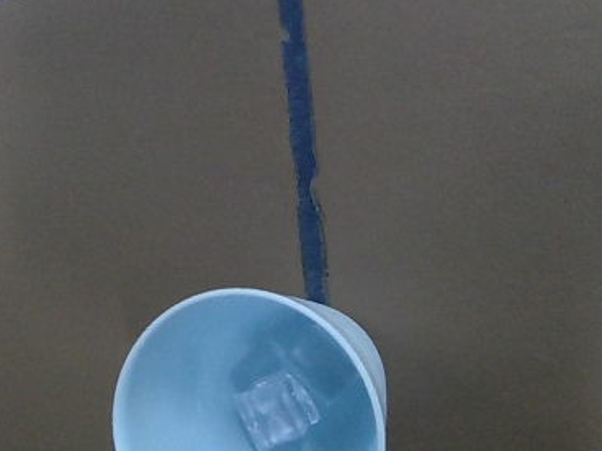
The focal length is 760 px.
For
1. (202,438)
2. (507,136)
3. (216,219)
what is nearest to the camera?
(202,438)

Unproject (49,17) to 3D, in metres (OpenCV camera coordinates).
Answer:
(-0.106, -0.089, 0.312)

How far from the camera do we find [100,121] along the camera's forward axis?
1.003 feet

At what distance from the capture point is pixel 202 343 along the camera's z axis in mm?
233

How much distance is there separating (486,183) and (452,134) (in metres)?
0.021

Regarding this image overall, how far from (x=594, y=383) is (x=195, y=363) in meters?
0.133

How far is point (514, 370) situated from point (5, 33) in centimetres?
24.6

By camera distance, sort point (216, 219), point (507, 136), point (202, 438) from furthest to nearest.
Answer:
point (216, 219) > point (507, 136) > point (202, 438)

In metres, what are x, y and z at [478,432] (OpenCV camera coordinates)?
(0.061, 0.072, 0.270)

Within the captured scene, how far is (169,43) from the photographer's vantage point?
0.300 m

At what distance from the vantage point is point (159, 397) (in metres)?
0.229

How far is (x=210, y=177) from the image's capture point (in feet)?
0.966

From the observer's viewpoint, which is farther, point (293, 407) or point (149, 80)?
point (149, 80)

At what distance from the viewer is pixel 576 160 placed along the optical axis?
26.5cm

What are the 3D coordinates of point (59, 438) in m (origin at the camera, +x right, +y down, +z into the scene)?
(-0.100, 0.089, 0.307)

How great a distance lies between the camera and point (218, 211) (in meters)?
0.293

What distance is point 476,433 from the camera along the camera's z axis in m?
0.270

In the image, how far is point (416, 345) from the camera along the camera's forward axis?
0.275 m

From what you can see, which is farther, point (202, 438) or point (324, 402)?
point (324, 402)

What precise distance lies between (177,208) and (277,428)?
0.305 feet

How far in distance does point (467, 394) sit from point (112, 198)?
155 mm

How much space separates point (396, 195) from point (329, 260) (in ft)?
0.112
